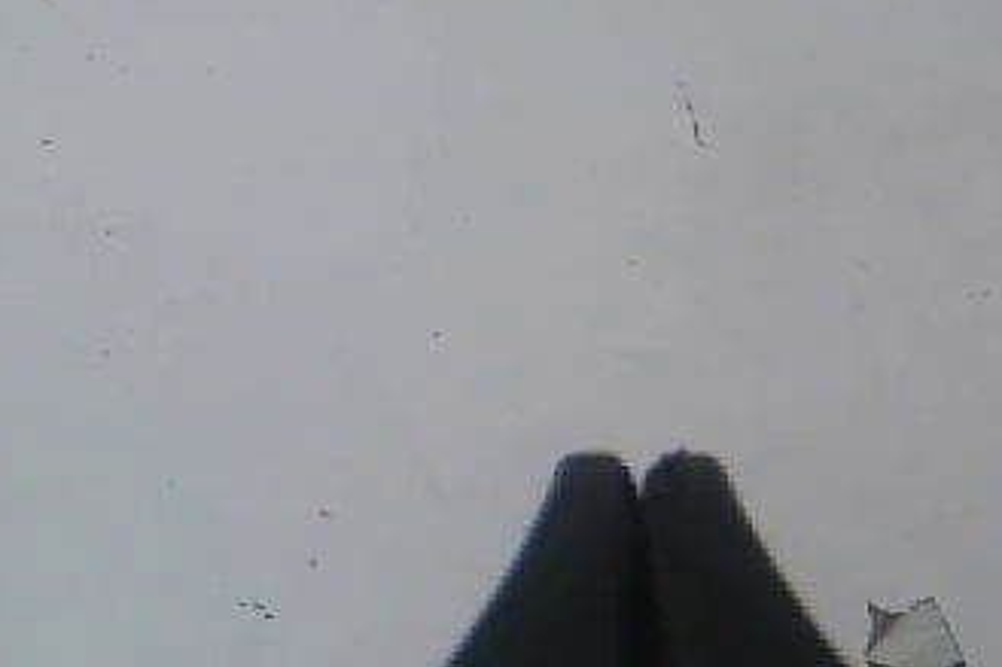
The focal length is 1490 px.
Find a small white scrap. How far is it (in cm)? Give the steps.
Position in the image: (918, 644)
Opposite edges: (866, 641), (957, 641)
Apparent size = 957 - 866 = 91 px
True size: about 1.9 cm
Depth = focal length * true size / apparent size = 1490 * 1.9 / 91 = 31.1 cm
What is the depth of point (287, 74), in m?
0.518
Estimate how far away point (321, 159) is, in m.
0.473
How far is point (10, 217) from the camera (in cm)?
44.3
